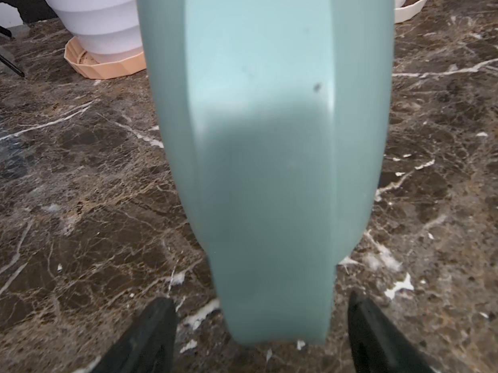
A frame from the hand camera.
how much do i slide the jaws over and up or down so they're lined up on the pale teal plastic watering can at (266, 0) Right by 0.001 m; up by 0.089 m.
